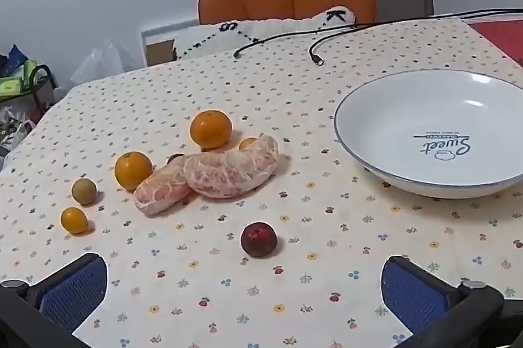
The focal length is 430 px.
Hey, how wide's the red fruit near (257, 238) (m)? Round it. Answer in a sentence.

A grasp on the red fruit near (257, 238) requires a jaw opening of about 0.03 m.

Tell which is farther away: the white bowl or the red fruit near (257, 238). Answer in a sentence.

Between the white bowl and the red fruit near (257, 238), the more distant from the lens is the white bowl.

